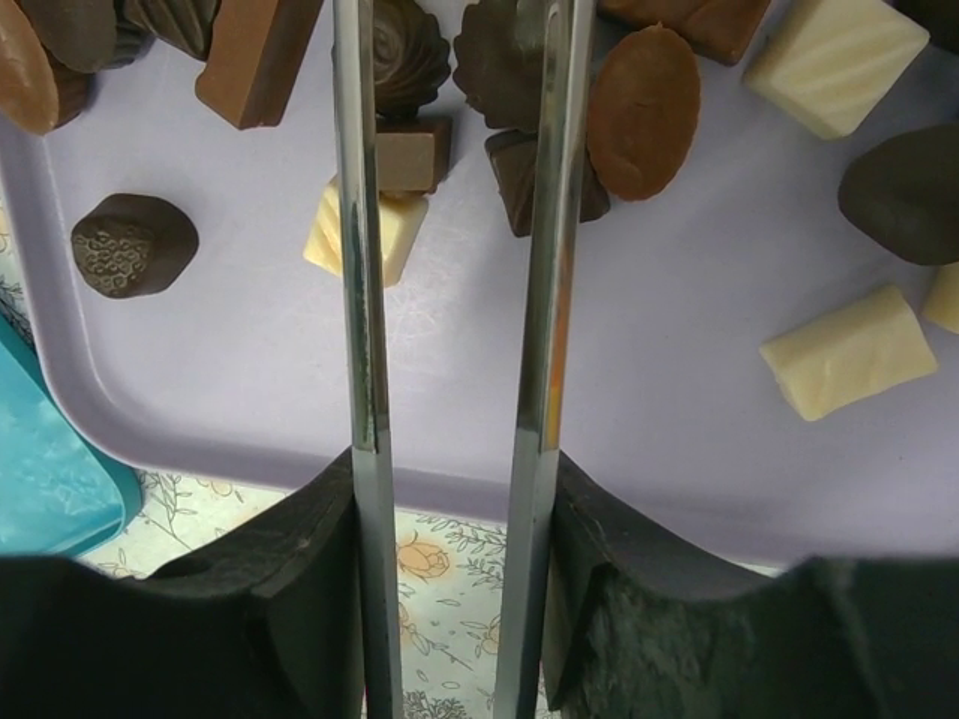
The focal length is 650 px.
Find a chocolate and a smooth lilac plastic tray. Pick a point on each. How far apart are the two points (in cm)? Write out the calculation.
Chocolate: pixel (931, 187), depth: about 13.6 cm
Smooth lilac plastic tray: pixel (194, 370), depth: about 21.6 cm
Offset in the image plane: about 19.3 cm
Depth offset = 21.6 - 13.6 = 8.0 cm
Straight-line distance = sqrt(offset in the image plane^2 + depth offset^2) = sqrt(19.3^2 + 8.0^2) = 20.9 cm
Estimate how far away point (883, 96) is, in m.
0.137
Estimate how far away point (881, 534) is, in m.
0.193
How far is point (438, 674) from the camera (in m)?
0.260
